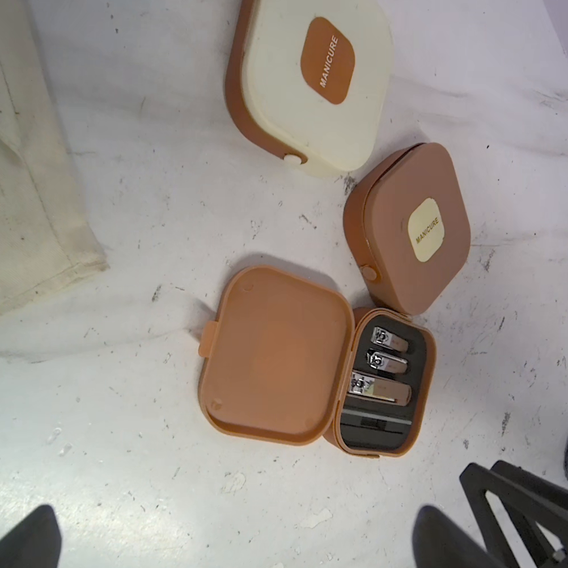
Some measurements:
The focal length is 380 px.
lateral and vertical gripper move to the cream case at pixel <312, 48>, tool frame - Right by 4.2 cm, then up by 11.6 cm
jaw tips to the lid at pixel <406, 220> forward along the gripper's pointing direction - 22.4 cm
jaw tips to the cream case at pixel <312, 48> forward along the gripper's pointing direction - 20.7 cm
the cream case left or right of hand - Right
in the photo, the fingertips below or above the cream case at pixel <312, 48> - Below
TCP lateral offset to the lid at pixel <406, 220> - Right by 12.4 cm
